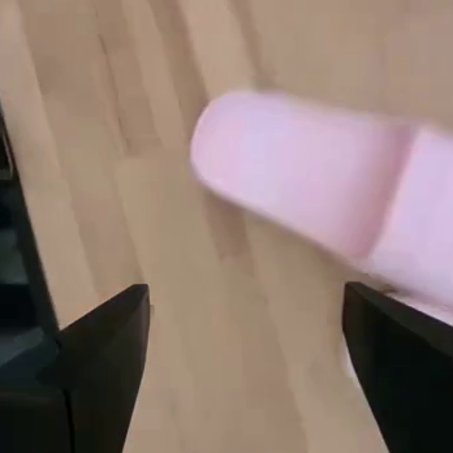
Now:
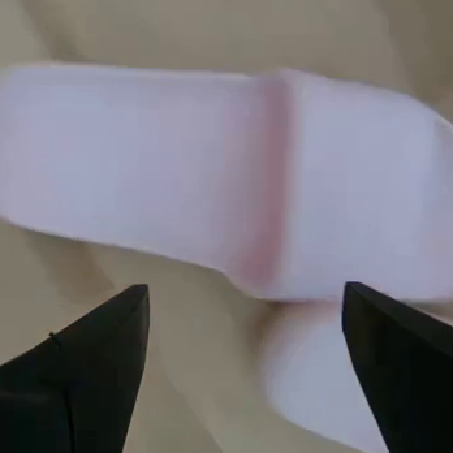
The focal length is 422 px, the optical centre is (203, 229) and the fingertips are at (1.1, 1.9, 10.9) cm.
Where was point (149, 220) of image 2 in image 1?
[289, 206]
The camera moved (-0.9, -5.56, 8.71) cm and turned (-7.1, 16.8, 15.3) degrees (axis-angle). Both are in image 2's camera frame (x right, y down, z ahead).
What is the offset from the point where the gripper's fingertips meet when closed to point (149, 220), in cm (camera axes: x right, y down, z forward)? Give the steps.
In image 1: (289, 206)
Lens distortion: small
Corrected for the turn = (289, 206) rotated by (7.1, -16.8, -15.3) degrees = (149, 148)
Shift in y = 148 - 220 = -72 px
Pixels from centre = 148 - 229 = -81 px
Depth = (focal length * move down - pixels from centre * move ahead) / shift = (422 * (-5.56) - (-81) * 8.71) / (-72) = (-2346.32 - (-705.51)) / (-72) = -1640.81 / (-72) = 22.8 cm
Right of the camera = (x - centre x) * depth / focal length = (149 - 203) * 22.8 / 422 = -2.9 cm
Down from the camera = (y - centre y) * depth / focal length = (220 - 229) * 22.8 / 422 = -0.5 cm
From the fingertips = (right, down, depth) - fingertips = (-2.9, -0.5, 22.8) - (1.1, 1.9, 10.9) = (-4.0, -2.4, 11.9) cm
Between the fingers? no
